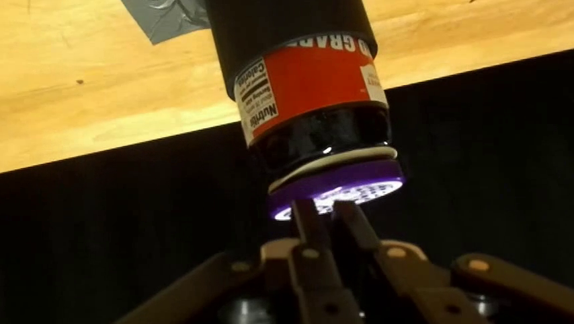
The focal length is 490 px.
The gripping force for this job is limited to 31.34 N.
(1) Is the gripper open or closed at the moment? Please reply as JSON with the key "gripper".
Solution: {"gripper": "closed"}
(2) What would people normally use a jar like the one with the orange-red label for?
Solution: It is normally used to store food or similar goods.
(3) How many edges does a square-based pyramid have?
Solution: Eight edges
(4) Figure out whether point column 490, row 270 or the spot located at column 350, row 127 is nearer the camera. Return JSON.
Solution: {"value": "point column 490, row 270"}
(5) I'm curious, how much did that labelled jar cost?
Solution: Can't tell from the photo.
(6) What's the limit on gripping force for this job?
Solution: The gripping force is limited to 31.34 N.
